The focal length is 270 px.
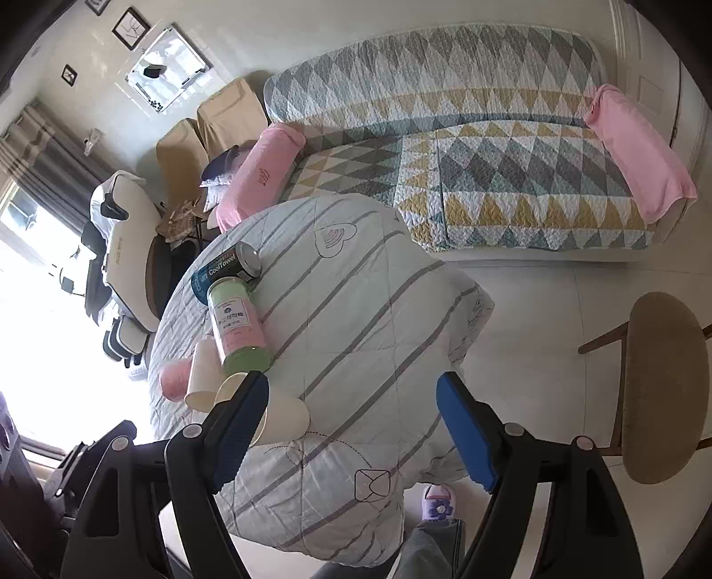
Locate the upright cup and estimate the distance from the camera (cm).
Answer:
(285, 417), 25.7 cm

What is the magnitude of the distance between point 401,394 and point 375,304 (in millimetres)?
107

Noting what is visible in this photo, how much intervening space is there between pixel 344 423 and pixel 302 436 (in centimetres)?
5.4

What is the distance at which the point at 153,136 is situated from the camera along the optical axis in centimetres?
139.3

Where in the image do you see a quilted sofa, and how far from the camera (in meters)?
(467, 178), 0.757 meters

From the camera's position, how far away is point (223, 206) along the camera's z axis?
0.935m

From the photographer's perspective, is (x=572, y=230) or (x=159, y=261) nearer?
(x=572, y=230)

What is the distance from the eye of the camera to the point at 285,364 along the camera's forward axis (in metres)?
0.334

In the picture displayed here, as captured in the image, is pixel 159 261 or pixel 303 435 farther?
pixel 159 261

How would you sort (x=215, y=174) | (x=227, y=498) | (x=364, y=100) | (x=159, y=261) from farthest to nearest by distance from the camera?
(x=159, y=261), (x=215, y=174), (x=364, y=100), (x=227, y=498)

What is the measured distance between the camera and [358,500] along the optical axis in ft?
0.763

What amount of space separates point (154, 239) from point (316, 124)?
1.420m

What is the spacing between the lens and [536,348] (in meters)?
0.814

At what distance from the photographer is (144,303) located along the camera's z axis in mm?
1435

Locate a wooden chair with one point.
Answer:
(659, 383)

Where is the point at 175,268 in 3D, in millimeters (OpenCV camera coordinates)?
(-1353, -282, 1805)

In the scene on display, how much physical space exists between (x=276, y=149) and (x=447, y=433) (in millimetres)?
1236

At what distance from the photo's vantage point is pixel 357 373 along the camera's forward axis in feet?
0.954

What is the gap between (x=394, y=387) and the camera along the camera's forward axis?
0.269 metres

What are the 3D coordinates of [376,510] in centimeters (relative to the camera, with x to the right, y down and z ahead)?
(2.9, 22.8, 24.3)
